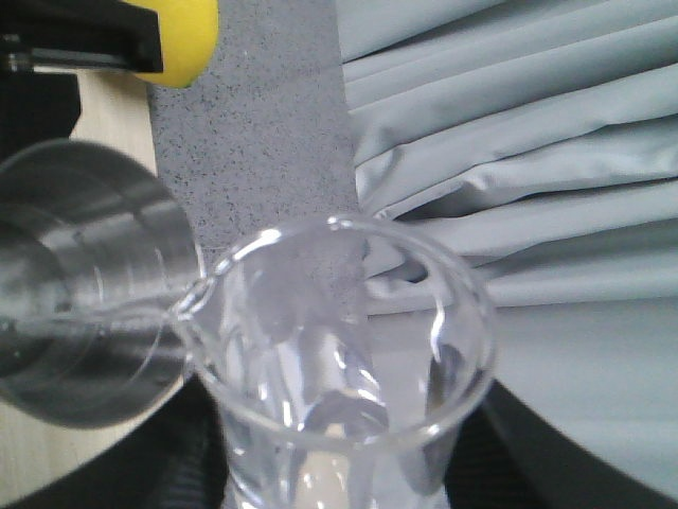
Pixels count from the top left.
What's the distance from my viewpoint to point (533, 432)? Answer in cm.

7.9

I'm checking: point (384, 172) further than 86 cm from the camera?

No

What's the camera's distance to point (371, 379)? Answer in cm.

13.3

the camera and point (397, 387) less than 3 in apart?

No

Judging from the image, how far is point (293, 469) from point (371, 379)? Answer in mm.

45

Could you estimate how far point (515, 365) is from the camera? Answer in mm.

549

